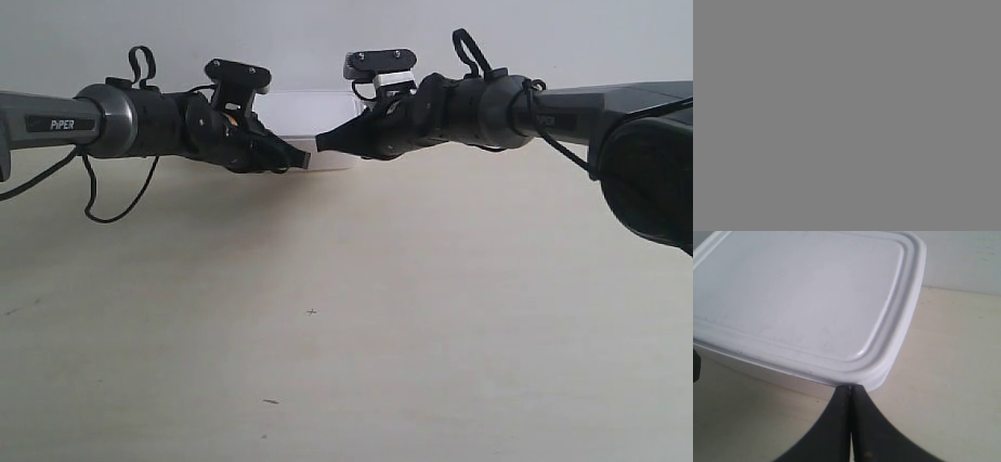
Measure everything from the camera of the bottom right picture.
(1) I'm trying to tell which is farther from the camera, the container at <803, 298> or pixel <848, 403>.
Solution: The container at <803, 298>
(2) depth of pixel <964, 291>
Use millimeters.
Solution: 225 millimeters
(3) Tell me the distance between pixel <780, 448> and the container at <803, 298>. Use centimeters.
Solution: 10.8 centimeters
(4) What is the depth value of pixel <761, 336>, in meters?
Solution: 0.149 meters
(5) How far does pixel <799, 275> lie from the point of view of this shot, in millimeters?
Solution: 175 millimeters
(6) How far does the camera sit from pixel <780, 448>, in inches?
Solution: 6.7 inches
